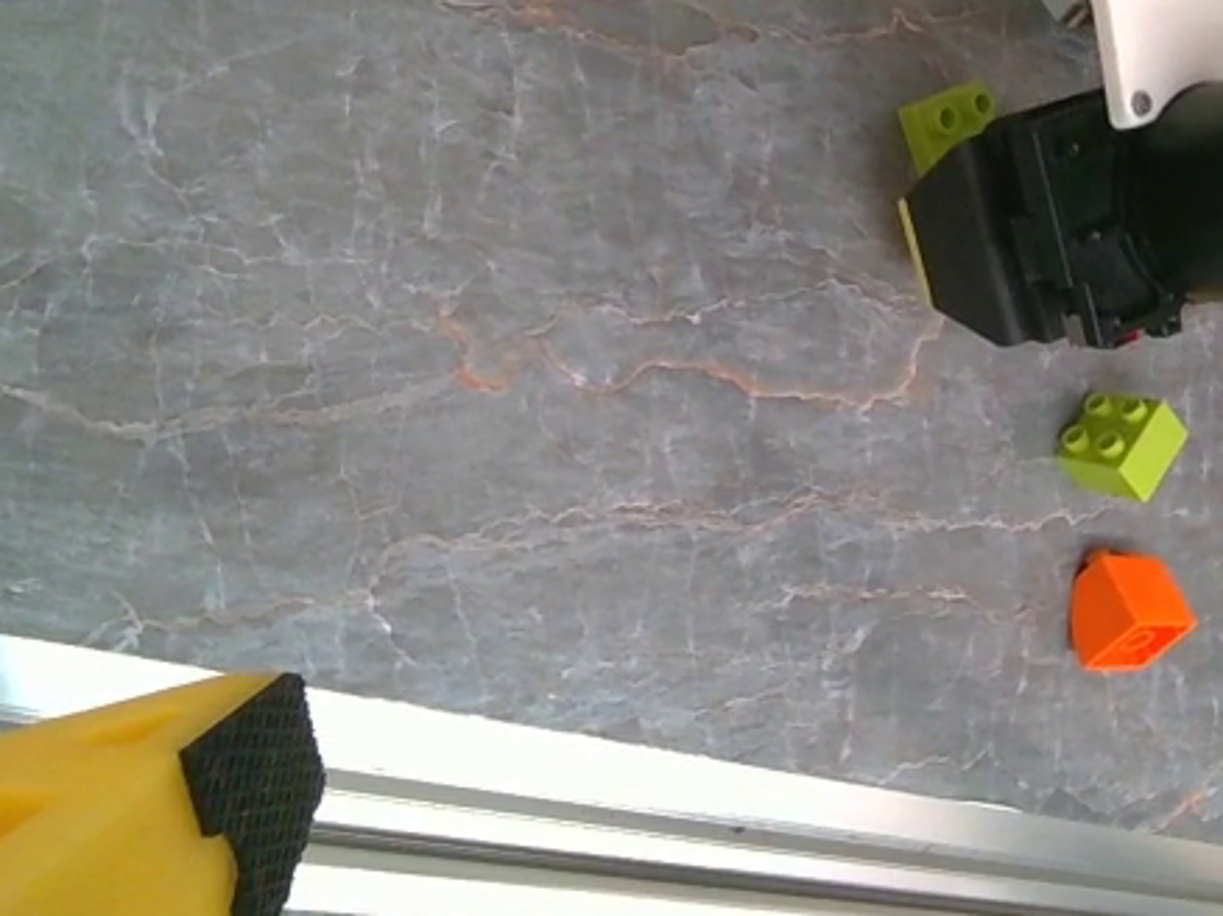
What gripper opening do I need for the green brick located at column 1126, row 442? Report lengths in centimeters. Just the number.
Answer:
3.4
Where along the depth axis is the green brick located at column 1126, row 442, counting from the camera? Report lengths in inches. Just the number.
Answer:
14.9
